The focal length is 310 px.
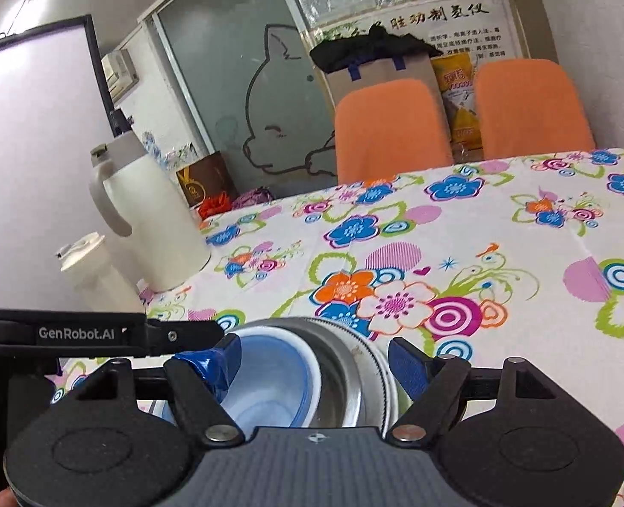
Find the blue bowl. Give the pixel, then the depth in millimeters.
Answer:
(271, 385), 207 millimeters

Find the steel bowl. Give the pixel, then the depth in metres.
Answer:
(339,368), 0.167 metres

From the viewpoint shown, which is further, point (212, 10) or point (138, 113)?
point (138, 113)

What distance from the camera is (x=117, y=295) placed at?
40.6 centimetres

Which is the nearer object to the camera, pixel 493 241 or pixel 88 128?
pixel 493 241

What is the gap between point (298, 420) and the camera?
145 millimetres

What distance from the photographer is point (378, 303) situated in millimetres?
294

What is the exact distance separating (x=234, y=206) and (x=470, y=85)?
1307 millimetres

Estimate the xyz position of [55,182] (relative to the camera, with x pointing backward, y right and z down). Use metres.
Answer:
(-0.512, -0.554, -0.158)

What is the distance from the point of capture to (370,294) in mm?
308

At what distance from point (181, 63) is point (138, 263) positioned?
1.62m

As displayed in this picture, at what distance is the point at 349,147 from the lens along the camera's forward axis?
0.98 meters

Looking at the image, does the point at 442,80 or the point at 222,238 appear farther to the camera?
the point at 442,80

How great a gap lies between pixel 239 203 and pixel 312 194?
3.746ft

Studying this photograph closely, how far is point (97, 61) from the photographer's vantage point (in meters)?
0.56

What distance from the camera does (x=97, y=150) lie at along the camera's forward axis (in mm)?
376

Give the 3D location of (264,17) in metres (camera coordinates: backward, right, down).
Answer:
(-1.244, -0.239, -1.165)

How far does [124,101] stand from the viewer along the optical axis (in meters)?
1.80

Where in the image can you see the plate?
[384,372]

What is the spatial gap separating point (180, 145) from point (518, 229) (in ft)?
6.60
